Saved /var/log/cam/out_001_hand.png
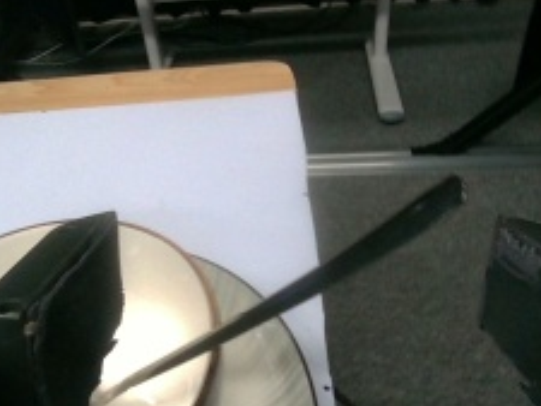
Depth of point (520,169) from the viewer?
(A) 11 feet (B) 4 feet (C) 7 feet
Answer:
(B) 4 feet
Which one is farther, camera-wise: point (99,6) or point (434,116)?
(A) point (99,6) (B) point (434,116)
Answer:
(A) point (99,6)
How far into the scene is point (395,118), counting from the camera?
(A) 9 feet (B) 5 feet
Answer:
(B) 5 feet
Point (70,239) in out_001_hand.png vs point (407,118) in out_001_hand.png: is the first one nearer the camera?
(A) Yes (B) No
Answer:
(A) Yes
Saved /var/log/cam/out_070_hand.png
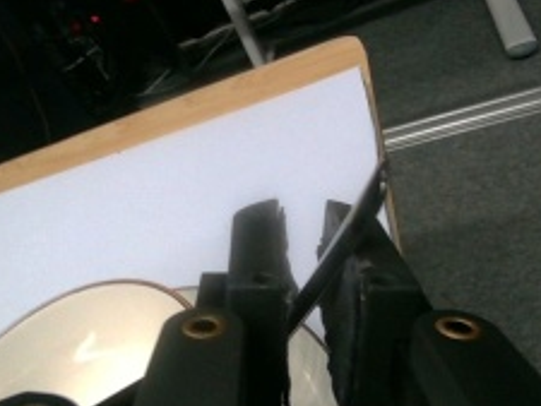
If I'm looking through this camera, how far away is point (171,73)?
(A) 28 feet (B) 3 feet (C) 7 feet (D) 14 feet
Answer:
(C) 7 feet
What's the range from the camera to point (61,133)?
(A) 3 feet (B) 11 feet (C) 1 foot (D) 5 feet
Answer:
(D) 5 feet
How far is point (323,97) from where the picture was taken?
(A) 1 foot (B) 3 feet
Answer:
(A) 1 foot
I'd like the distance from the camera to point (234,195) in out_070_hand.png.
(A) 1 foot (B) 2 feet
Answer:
(A) 1 foot
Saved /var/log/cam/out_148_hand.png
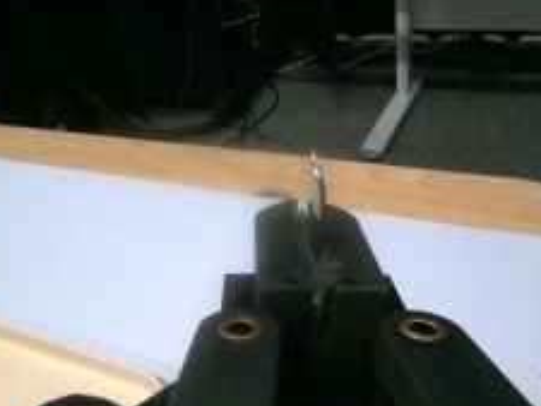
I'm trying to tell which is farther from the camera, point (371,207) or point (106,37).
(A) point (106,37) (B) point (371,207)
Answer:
(A) point (106,37)
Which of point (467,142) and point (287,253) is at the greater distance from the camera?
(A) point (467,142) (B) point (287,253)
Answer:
(A) point (467,142)
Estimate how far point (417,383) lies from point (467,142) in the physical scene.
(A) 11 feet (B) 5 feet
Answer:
(B) 5 feet
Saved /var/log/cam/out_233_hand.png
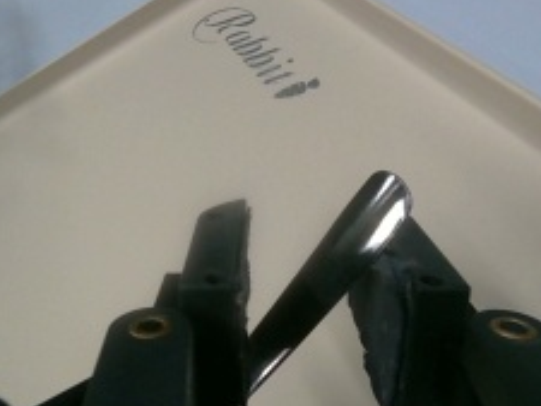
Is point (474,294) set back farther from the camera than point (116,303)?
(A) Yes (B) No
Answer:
(B) No
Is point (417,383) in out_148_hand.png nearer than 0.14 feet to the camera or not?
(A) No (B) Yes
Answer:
(A) No
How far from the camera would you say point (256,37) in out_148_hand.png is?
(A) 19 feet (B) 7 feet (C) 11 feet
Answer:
(B) 7 feet
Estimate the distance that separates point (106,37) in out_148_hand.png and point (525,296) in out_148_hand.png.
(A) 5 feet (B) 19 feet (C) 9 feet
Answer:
(A) 5 feet
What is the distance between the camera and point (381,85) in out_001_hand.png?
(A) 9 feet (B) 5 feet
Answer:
(B) 5 feet
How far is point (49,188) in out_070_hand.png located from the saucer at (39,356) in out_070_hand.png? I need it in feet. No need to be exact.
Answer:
1 foot
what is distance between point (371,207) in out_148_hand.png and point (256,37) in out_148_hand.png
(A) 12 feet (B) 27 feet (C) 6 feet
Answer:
(C) 6 feet
